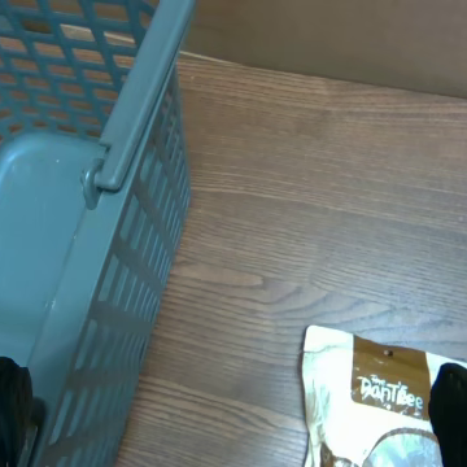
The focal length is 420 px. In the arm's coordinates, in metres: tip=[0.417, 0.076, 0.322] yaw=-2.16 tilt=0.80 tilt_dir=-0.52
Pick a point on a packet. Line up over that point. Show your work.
Packet: pixel (367, 378)
Going straight down, the gripper lands at: (247, 384)
Gap right in the picture ~ 0.106 m
Gap up in the picture ~ 0.006 m
Picture right, in the arm's axes = (cos(yaw), sin(yaw)) = (cos(-2.16), sin(-2.16)) = (-0.556, -0.831)
Picture up, in the arm's axes = (-sin(yaw), cos(yaw)) = (0.831, -0.556)
Move = gap right * picture right + gap up * picture up = 0.106 * (-0.556, -0.831) + 0.006 * (0.831, -0.556) = (-0.054, -0.091) m
Goal = tip + move = (0.417, 0.076) + (-0.054, -0.091) = (0.363, -0.015) m
Length of the move = sqrt((-0.054)**2 + (-0.091)**2) = 0.106 m
Lined up to begin with (within 0.02 m)? 0.106 >= 0.02, so no
